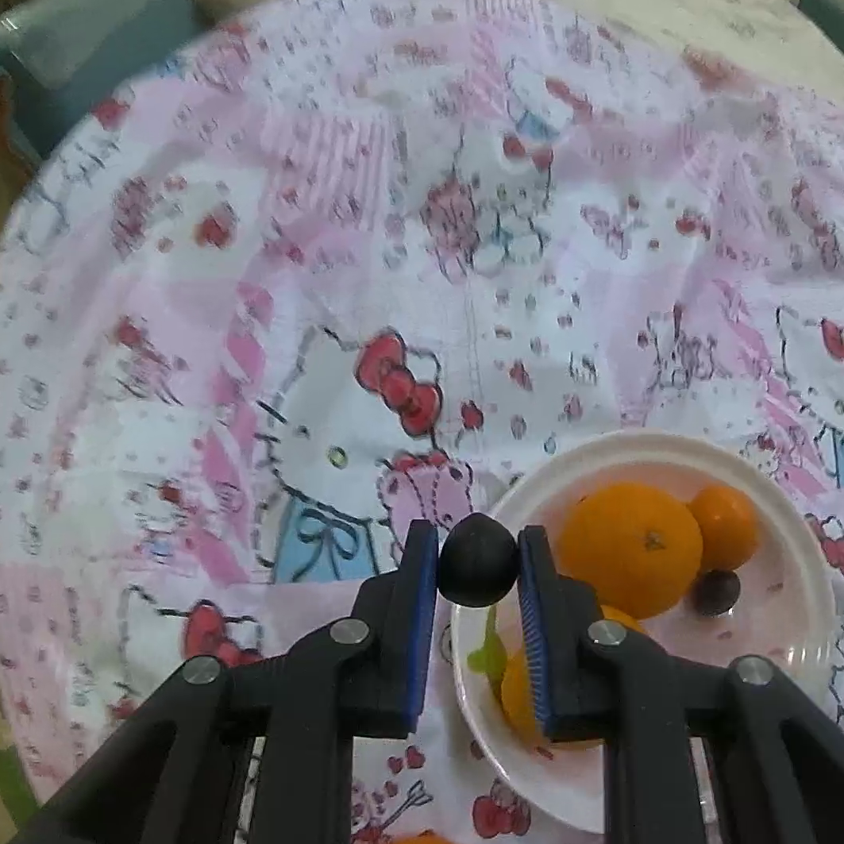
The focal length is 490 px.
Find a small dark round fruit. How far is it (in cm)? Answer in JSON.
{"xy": [478, 560], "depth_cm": 11.2}
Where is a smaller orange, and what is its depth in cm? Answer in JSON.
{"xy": [724, 524], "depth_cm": 20.5}
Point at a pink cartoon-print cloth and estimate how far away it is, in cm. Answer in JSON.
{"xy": [393, 264], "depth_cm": 28.8}
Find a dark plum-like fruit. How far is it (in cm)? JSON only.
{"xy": [718, 594], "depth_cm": 21.4}
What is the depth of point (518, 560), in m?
0.117
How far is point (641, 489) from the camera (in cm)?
20.3
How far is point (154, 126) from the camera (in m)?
0.227
